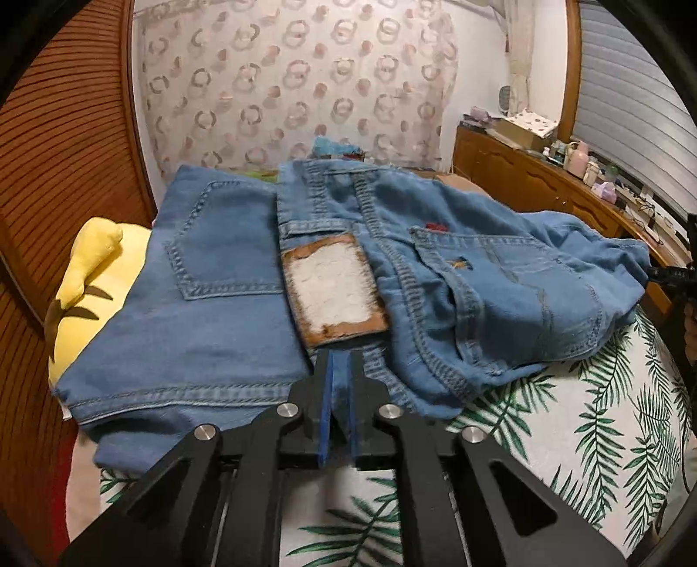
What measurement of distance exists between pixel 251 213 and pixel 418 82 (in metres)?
1.874

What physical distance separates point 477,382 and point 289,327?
113 mm

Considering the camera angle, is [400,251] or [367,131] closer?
[400,251]

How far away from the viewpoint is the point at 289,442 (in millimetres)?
68

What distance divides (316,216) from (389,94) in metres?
1.798

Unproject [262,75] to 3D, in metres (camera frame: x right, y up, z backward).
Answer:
(-0.492, 1.332, -1.199)

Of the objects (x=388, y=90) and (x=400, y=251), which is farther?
(x=388, y=90)

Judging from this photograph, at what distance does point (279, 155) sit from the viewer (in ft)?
5.242

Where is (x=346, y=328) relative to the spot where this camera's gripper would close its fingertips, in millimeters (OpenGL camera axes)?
(2, 16, -10)

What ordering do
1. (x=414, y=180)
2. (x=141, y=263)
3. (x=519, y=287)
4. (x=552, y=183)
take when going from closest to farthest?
(x=519, y=287), (x=414, y=180), (x=141, y=263), (x=552, y=183)

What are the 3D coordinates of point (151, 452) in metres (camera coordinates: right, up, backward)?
(-0.083, -0.069, -0.080)

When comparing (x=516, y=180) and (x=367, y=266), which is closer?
(x=367, y=266)

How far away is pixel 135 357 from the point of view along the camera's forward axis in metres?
0.104

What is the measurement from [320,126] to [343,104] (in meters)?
0.220

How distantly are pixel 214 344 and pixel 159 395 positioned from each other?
40 mm

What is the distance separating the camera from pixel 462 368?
143 millimetres

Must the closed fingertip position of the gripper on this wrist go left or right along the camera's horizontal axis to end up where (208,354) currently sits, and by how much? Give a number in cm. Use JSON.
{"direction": "left", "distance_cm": 6.5}

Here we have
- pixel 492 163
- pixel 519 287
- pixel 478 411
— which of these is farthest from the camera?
pixel 492 163

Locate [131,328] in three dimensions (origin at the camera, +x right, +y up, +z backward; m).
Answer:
(-0.121, -0.020, -0.119)

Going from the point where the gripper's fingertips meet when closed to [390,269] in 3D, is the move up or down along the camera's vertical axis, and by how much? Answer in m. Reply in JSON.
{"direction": "up", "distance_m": 0.049}

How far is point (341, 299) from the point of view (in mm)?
150

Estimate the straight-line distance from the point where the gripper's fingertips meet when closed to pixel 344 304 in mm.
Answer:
34

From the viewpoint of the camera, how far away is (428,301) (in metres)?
0.152

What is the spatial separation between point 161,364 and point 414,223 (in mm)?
193

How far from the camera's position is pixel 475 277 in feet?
0.547

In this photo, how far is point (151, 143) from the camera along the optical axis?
4.198 feet

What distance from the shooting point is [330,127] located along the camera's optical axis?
5.057ft
